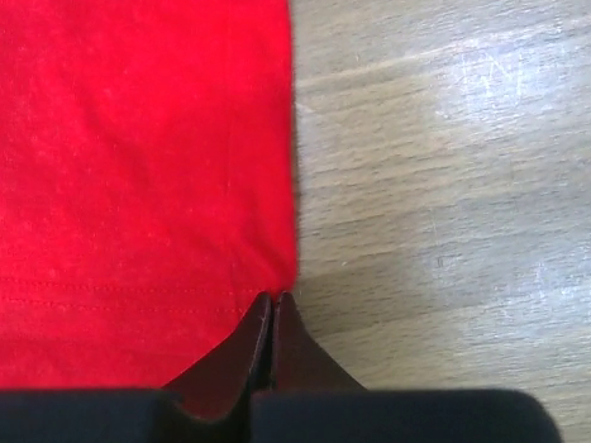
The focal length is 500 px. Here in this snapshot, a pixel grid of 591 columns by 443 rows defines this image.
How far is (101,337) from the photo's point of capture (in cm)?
15.7

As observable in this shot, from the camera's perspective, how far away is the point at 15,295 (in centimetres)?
15.9

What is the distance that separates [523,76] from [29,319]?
16.5 cm

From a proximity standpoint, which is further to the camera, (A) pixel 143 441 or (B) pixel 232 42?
(B) pixel 232 42

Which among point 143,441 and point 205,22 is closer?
point 143,441

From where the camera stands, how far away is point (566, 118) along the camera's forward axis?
0.429ft

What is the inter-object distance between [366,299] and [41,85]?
0.115 meters

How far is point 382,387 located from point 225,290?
57mm

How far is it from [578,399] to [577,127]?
0.258 ft

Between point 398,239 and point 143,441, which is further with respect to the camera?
point 398,239

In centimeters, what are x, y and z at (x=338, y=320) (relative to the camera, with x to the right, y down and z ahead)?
(1.3, 3.0, 15.1)

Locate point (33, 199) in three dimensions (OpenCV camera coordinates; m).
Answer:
(-0.081, -0.007, 0.153)

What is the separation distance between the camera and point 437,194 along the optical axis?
0.139m

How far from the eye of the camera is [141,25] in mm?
140

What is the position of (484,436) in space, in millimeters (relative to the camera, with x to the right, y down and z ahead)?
(12, 14, 31)

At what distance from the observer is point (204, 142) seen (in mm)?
143

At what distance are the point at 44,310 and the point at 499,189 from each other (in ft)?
0.471

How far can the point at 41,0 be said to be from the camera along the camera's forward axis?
141mm

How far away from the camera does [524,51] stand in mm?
130

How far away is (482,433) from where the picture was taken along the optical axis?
32mm
